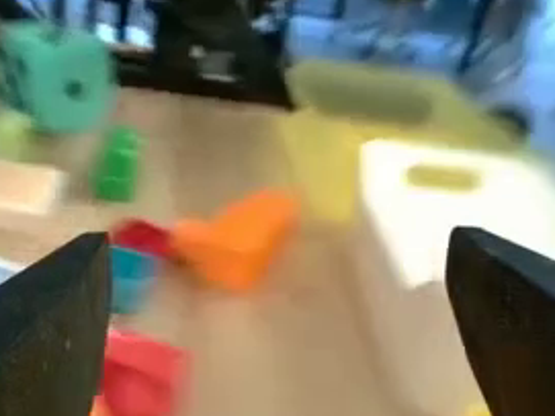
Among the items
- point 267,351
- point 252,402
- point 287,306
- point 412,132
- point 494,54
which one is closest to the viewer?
point 252,402

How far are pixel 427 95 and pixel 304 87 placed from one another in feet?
0.499

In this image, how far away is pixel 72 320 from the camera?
85 mm

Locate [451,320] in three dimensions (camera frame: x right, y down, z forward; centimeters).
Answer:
(8.2, 5.3, 32.9)

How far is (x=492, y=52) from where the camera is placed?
168.93 inches

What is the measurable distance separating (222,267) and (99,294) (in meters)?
0.314

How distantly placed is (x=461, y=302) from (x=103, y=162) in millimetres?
411

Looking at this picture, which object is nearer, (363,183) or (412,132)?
(363,183)

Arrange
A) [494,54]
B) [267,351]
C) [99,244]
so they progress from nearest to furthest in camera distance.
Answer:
[99,244], [267,351], [494,54]

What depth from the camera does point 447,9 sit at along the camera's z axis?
166.06 inches

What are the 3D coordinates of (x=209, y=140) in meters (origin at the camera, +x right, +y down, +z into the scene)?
(-0.065, -0.064, 0.628)

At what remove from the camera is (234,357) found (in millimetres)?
361

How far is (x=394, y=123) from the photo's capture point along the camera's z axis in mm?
783

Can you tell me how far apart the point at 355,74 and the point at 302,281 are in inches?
14.69

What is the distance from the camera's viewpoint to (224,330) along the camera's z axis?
0.379 m

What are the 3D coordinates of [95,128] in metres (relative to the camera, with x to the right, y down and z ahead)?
(-0.166, -0.073, 0.595)

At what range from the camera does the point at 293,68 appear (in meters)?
0.737

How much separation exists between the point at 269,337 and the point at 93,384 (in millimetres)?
293

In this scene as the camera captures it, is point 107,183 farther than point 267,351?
Yes

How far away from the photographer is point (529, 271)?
90 millimetres

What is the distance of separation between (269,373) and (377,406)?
0.057 m

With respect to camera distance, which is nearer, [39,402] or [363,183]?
[39,402]

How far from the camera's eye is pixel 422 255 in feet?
1.301
